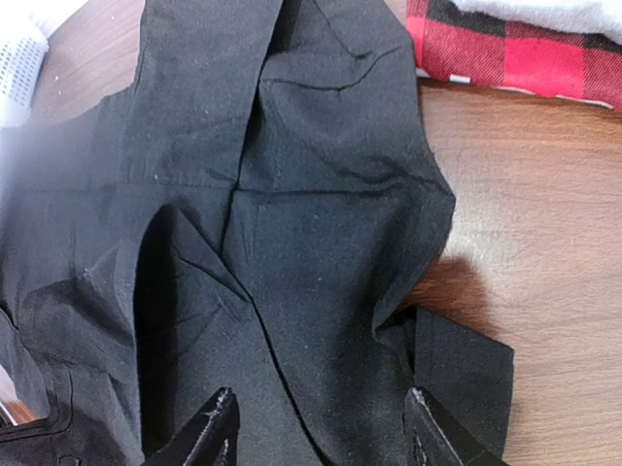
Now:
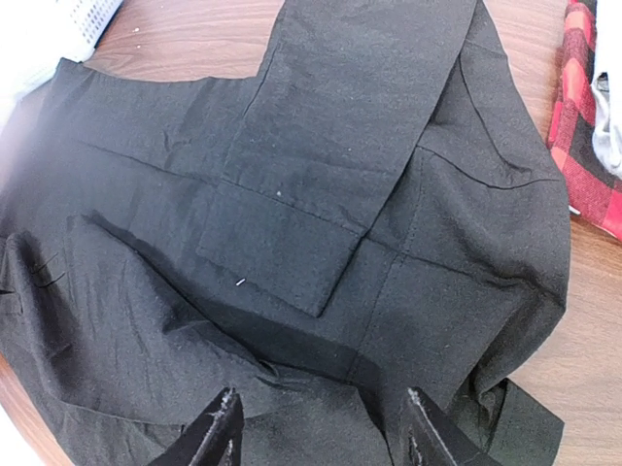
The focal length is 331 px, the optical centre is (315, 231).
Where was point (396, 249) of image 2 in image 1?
[265, 190]
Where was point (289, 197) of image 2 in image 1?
[164, 177]
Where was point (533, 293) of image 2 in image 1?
[416, 190]
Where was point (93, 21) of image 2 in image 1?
[21, 84]
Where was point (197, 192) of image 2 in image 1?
[110, 201]
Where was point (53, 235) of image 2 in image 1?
[31, 281]
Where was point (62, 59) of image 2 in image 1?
[4, 130]
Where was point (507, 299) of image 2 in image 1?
[381, 205]
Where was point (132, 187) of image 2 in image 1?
[69, 216]
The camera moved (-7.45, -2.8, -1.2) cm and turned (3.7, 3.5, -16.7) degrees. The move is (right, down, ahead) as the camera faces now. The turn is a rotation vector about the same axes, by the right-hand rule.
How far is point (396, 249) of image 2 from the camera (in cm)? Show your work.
In image 1: (265, 190)
Lens distortion: small
Corrected for the turn = (265, 190) rotated by (-3.7, -3.5, 16.7) degrees = (256, 195)
Shift in x = 256 − 396 = -140 px
Pixels from centre = 256 − 315 = -59 px
Depth = (focal length × move right − pixels from centre × move ahead) ÷ shift = (331 × (-7.45) − (-59) × (-1.2)) ÷ (-140) = (-2465.95 − 70.8) ÷ (-140) = -2536.75 ÷ (-140) = 18.1 cm
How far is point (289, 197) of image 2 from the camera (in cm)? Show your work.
In image 1: (164, 177)
Lens distortion: too large to triangulate
Depth by eye ≈ 19.1 cm
